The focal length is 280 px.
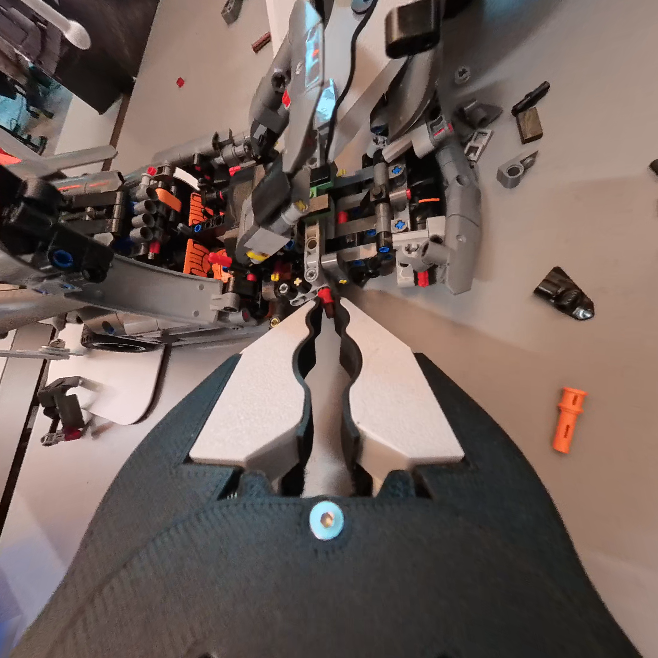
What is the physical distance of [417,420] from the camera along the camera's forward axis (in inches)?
2.83

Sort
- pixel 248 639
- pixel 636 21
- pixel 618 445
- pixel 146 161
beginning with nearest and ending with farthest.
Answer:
pixel 248 639 → pixel 618 445 → pixel 636 21 → pixel 146 161

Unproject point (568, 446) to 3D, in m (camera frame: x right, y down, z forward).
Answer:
(0.090, 0.044, 0.104)

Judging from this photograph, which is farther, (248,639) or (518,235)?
(518,235)

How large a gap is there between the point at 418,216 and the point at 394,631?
140mm

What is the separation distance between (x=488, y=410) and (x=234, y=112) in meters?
0.29

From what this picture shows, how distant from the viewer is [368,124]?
0.575 ft

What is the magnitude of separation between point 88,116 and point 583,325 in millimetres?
577

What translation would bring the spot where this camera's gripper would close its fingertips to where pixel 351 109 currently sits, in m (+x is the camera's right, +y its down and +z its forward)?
(0.010, -0.085, -0.026)

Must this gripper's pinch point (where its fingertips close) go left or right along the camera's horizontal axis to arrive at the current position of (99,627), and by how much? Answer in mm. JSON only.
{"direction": "left", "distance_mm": 32}

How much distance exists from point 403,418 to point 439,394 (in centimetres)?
1.5

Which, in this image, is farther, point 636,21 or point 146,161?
point 146,161

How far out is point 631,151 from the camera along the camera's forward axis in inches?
4.56

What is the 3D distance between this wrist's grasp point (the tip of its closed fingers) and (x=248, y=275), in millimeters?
44

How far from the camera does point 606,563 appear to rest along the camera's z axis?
0.10 meters

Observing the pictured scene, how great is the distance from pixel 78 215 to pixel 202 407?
0.505 ft

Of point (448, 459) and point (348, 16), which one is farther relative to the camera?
point (348, 16)

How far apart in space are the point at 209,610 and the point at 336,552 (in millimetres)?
20

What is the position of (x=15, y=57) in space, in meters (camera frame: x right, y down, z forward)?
(-2.420, -2.097, 2.129)

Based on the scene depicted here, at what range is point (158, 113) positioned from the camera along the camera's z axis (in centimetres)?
29.4

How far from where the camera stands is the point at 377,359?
0.09 meters

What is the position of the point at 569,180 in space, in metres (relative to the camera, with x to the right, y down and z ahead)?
(0.108, -0.066, 0.124)

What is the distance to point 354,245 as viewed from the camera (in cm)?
14.4

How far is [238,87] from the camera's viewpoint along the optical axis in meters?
0.24

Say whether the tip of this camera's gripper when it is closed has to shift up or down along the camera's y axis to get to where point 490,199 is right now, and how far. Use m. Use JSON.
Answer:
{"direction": "up", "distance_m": 0.048}

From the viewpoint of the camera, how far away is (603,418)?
0.342 feet

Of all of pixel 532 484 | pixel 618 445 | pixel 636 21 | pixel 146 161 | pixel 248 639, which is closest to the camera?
pixel 248 639
